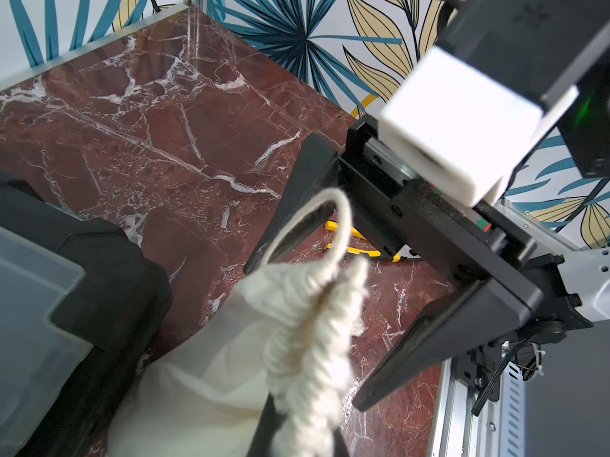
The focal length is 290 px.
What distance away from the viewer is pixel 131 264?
183 mm

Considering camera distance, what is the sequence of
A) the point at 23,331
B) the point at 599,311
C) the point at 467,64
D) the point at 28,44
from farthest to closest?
the point at 28,44
the point at 599,311
the point at 23,331
the point at 467,64

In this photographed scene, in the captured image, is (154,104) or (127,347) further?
(154,104)

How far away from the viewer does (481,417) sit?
401 mm

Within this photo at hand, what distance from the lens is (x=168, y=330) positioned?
1.065 feet

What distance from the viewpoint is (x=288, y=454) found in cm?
6.2

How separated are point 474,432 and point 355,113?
0.59m

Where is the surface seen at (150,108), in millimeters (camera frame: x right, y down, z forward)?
(-247, -180, 454)

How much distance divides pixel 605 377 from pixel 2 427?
75.5cm

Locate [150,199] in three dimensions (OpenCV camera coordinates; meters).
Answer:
(-0.210, -0.037, 0.387)

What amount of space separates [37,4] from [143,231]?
0.36 metres

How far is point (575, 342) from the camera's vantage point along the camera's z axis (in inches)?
20.52

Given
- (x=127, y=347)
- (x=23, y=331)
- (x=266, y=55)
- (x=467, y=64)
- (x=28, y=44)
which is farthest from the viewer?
(x=266, y=55)

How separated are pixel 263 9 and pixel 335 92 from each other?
222mm

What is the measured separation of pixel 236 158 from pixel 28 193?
0.30 metres

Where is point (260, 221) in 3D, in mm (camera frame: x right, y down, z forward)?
(-66, -10, 429)

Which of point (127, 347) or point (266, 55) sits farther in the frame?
point (266, 55)

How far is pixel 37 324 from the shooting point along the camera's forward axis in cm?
14.4

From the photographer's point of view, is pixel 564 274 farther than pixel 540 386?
No

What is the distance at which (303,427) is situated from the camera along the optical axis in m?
0.06

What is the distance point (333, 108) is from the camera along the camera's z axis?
616mm

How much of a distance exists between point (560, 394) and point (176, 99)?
750mm

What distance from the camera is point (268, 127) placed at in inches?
20.63
